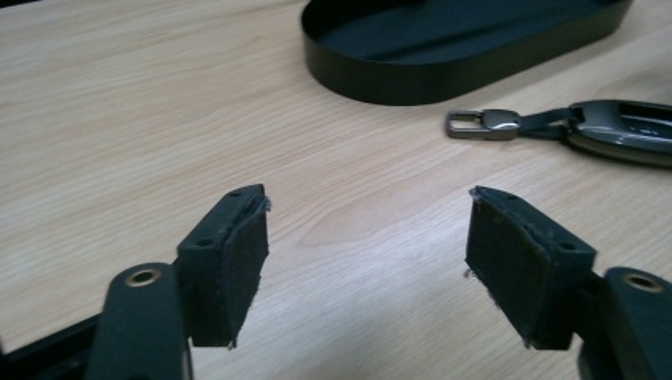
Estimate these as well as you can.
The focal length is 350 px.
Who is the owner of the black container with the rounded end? The photo cannot tell this.
Check whether the distance from the camera to the surface at (466, 92) is below 40 cm. (yes/no) Yes
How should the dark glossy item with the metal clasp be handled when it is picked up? Gently, to avoid scratching its surface.
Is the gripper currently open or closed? The gripper is open.
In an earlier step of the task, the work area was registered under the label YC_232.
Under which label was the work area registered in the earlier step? YC_232
